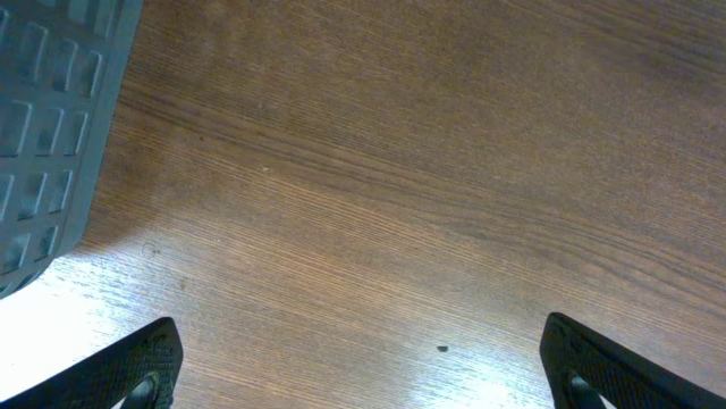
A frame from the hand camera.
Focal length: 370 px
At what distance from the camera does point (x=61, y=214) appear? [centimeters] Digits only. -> 23.6
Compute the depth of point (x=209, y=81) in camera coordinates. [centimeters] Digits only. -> 26.9
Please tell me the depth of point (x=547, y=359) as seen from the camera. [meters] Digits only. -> 0.094
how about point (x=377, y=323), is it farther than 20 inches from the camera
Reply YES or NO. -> NO
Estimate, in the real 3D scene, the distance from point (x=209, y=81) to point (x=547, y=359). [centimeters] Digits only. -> 27.2
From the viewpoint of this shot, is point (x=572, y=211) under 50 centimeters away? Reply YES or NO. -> YES
